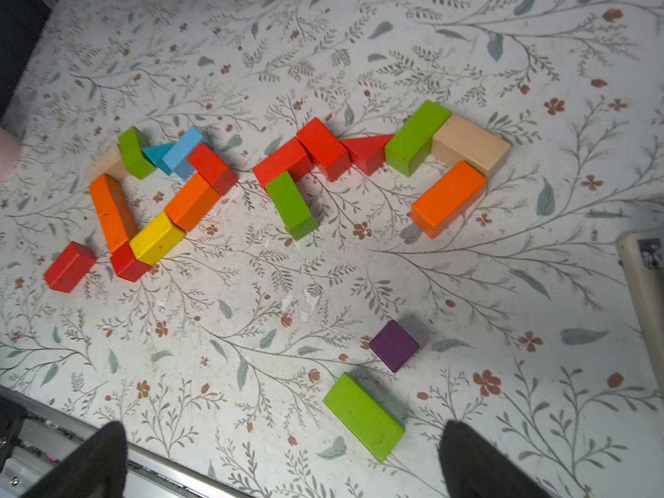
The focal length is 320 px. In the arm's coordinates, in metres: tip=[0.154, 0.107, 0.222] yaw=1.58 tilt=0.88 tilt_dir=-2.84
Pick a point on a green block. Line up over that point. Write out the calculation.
Green block: pixel (363, 415)
Where the gripper would land: (367, 410)
Offset right in the image ≈ -0.004 m
Offset up in the image ≈ -0.005 m
Image right, in the arm's axes = (cos(yaw), sin(yaw)) = (cos(1.58), sin(1.58)) = (-0.009, 1.000)
Image up, in the arm's axes = (-sin(yaw), cos(yaw)) = (-1.000, -0.009)
Move = offset right × image right + offset up × image up = -0.004 × (-0.009, 1.000) + (-0.005) × (-1.000, -0.009) = (0.005, -0.004) m
Goal = tip + move = (0.154, 0.107) + (0.005, -0.004) = (0.159, 0.103) m
Length of the move = √(0.005² + (-0.004)²) = 0.006 m
Already lined up (within 0.02 m)? 0.006 < 0.02, so yes
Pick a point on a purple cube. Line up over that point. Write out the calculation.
Purple cube: pixel (395, 345)
Where the gripper would land: (367, 410)
Offset right in the image ≈ 0.026 m
Offset up in the image ≈ 0.046 m
Image right, in the arm's axes = (cos(yaw), sin(yaw)) = (cos(1.58), sin(1.58)) = (-0.009, 1.000)
Image up, in the arm's axes = (-sin(yaw), cos(yaw)) = (-1.000, -0.009)
Move = offset right × image right + offset up × image up = 0.026 × (-0.009, 1.000) + 0.046 × (-1.000, -0.009) = (-0.046, 0.026) m
Goal = tip + move = (0.154, 0.107) + (-0.046, 0.026) = (0.108, 0.133) m
Length of the move = √((-0.046)² + 0.026²) = 0.053 m
Already lined up (within 0.02 m)? 0.053 ≥ 0.02, so no
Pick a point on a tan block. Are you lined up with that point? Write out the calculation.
Tan block: pixel (462, 141)
Where the gripper would land: (367, 410)
Offset right in the image ≈ 0.102 m
Offset up in the image ≈ 0.212 m
Image right, in the arm's axes = (cos(yaw), sin(yaw)) = (cos(1.58), sin(1.58)) = (-0.009, 1.000)
Image up, in the arm's axes = (-sin(yaw), cos(yaw)) = (-1.000, -0.009)
Move = offset right × image right + offset up × image up = 0.102 × (-0.009, 1.000) + 0.212 × (-1.000, -0.009) = (-0.213, 0.100) m
Goal = tip + move = (0.154, 0.107) + (-0.213, 0.100) = (-0.059, 0.207) m
Length of the move = √((-0.213)² + 0.100²) = 0.235 m
Lined up (within 0.02 m)? 0.235 ≥ 0.02, so no
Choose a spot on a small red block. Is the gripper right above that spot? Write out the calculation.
Small red block: pixel (74, 261)
Where the gripper would land: (367, 410)
Offset right in the image ≈ -0.359 m
Offset up in the image ≈ 0.154 m
Image right, in the arm's axes = (cos(yaw), sin(yaw)) = (cos(1.58), sin(1.58)) = (-0.009, 1.000)
Image up, in the arm's axes = (-sin(yaw), cos(yaw)) = (-1.000, -0.009)
Move = offset right × image right + offset up × image up = -0.359 × (-0.009, 1.000) + 0.154 × (-1.000, -0.009) = (-0.151, -0.360) m
Goal = tip + move = (0.154, 0.107) + (-0.151, -0.360) = (0.003, -0.253) m
Length of the move = √((-0.151)² + (-0.360)²) = 0.390 m
Lined up (within 0.02 m)? 0.390 ≥ 0.02, so no
